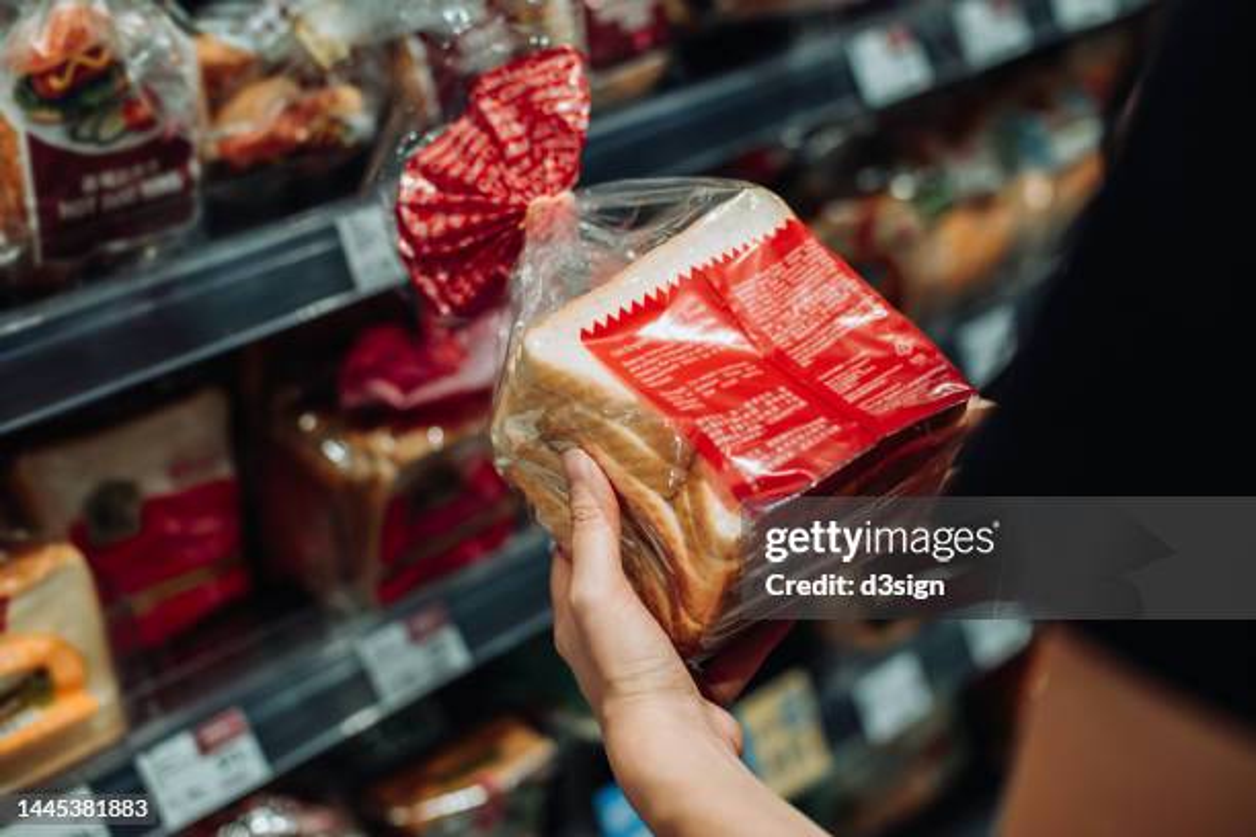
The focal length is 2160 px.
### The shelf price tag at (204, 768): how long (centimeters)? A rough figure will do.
Somewhere around 6 cm.

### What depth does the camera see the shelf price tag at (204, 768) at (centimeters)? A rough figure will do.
About 106 cm.

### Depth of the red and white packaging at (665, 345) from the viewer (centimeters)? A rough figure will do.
Approximately 87 cm.

